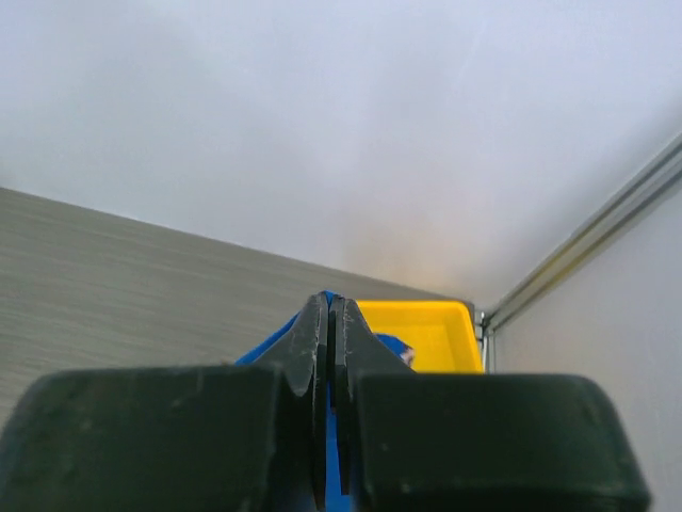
Operator: depth from camera for point column 199, row 207
Reply in plain English.
Robot: Approximately 67.0 centimetres.
Operator: am i right that point column 612, row 59 is further from camera than point column 529, row 282
Write 1 for yes and 0 for no.
Robot: 0
Operator: Need depth of point column 318, row 468 from the camera. Reply in plain English.
Robot: It's about 6.9 centimetres away.
Operator: Is point column 84, row 75 farther from the camera than point column 211, row 218, or is it the other way around? Reply in plain English.
Robot: Point column 211, row 218 is deeper.
